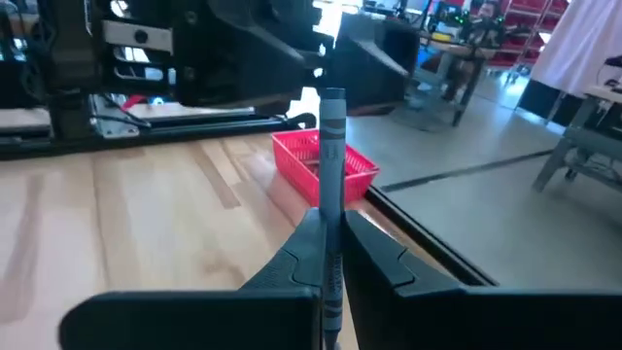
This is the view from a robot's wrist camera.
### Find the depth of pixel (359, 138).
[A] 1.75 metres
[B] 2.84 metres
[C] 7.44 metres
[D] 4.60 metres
B

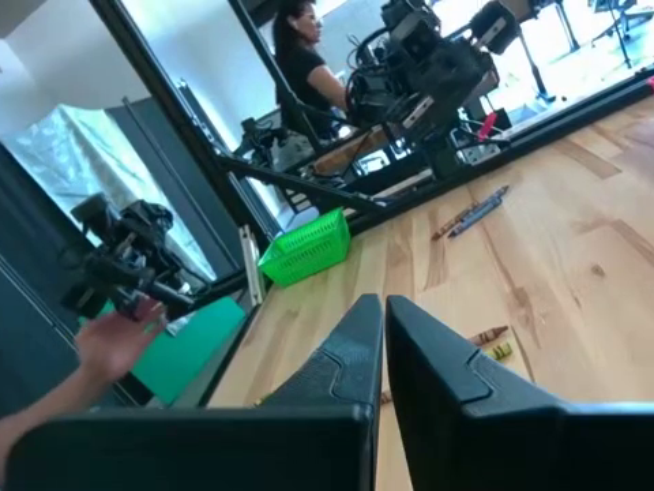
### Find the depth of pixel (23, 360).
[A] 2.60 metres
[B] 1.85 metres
B

